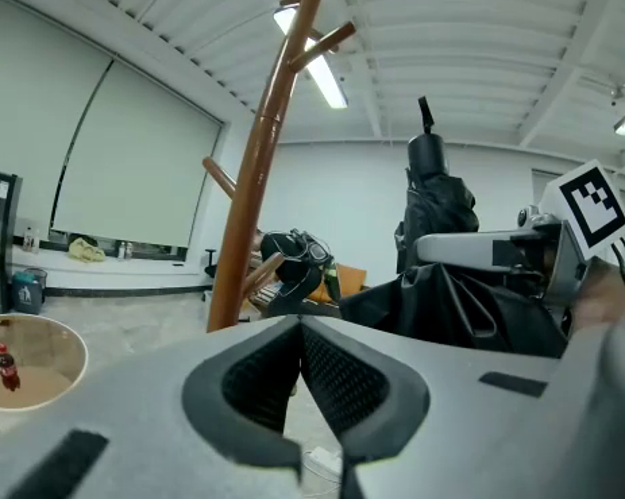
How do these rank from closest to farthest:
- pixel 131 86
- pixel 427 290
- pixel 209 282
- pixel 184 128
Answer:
1. pixel 427 290
2. pixel 131 86
3. pixel 184 128
4. pixel 209 282

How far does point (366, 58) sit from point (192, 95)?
216.5 centimetres

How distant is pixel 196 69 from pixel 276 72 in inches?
112.32

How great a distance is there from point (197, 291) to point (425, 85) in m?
3.894

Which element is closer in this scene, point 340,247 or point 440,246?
point 440,246

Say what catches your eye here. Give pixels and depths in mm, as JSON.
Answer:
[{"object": "stand", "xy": [265, 155], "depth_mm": 188}]

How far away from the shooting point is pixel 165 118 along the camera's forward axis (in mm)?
1816

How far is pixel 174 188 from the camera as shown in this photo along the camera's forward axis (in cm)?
226.0

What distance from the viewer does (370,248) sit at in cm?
274.4

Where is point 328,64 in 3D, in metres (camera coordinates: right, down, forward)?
(0.158, -1.497, 1.245)

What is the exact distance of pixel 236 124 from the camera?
2.572 metres

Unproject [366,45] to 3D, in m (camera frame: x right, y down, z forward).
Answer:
(0.529, -1.804, 1.254)

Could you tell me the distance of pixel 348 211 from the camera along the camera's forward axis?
2.875 meters

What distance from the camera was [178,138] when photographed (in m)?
2.073

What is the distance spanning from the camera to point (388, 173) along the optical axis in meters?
2.652

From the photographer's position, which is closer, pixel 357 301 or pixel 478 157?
pixel 357 301

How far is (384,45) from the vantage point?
1.218 m

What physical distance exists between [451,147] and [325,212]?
79.71 inches
